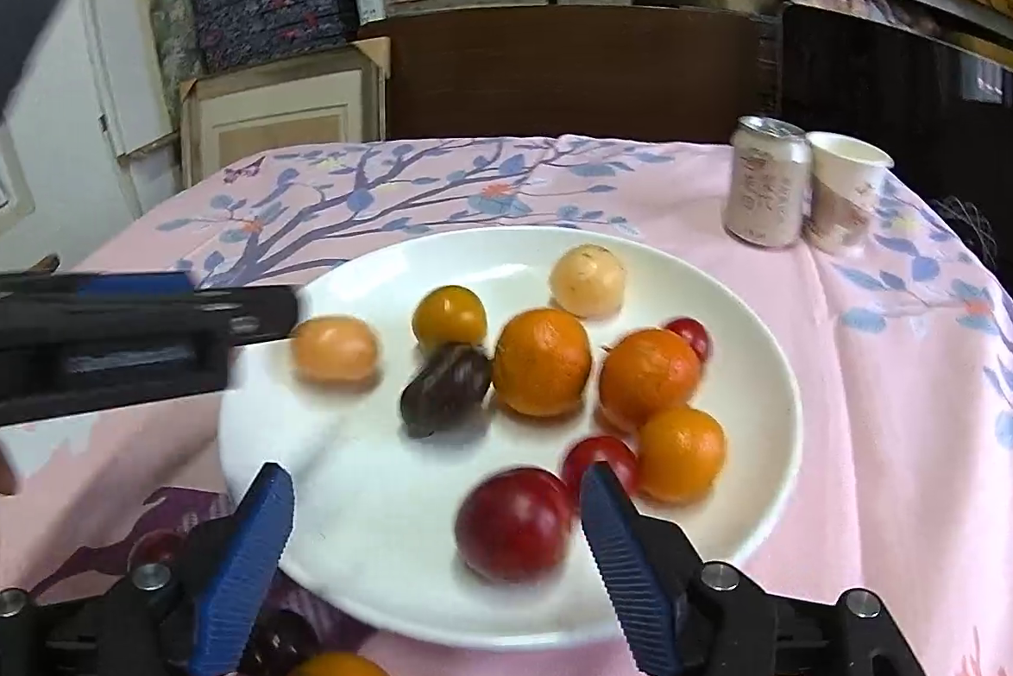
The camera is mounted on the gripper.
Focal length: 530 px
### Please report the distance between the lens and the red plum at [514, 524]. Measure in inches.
About 6.0 in

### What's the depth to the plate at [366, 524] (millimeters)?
About 199 mm

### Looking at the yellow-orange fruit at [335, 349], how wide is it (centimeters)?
About 4.2 cm

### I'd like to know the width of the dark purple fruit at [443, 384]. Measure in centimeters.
About 3.4 cm

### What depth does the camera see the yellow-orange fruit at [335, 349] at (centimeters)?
About 24.4 cm

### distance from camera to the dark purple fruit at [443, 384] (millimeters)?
About 220 mm

